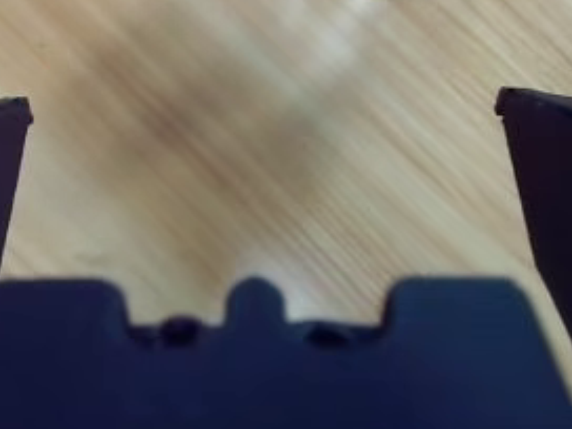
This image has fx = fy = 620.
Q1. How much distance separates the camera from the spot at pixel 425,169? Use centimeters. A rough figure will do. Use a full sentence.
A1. From the viewpoint of this photo, the spot at pixel 425,169 is 27cm away.

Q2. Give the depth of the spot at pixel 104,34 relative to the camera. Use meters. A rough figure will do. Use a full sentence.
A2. From where the picture was taken, the spot at pixel 104,34 is about 0.25m away.

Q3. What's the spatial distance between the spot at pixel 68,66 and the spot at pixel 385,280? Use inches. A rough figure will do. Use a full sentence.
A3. The spot at pixel 385,280 lies at a distance from the spot at pixel 68,66 of about 6in.

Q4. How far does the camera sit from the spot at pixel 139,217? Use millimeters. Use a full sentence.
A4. Along the camera's viewing axis, the spot at pixel 139,217 is 254mm out.

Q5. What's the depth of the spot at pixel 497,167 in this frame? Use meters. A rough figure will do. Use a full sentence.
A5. In camera coordinates, the spot at pixel 497,167 has a depth of 0.28m.

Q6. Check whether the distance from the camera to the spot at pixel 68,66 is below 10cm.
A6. Nope

